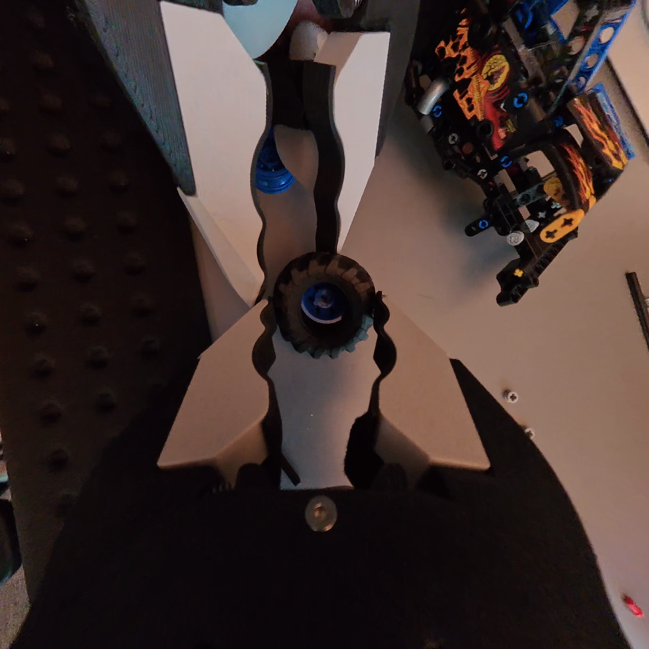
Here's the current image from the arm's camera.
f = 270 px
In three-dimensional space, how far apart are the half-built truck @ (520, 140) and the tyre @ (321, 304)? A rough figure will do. 5 inches.
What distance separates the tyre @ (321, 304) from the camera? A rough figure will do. 6 inches.
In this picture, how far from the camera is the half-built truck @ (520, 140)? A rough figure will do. 5 inches.
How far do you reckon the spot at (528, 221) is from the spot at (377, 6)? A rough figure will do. 5 inches.
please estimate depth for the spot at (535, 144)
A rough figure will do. 5 inches.
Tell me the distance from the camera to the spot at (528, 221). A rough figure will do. 6 inches.
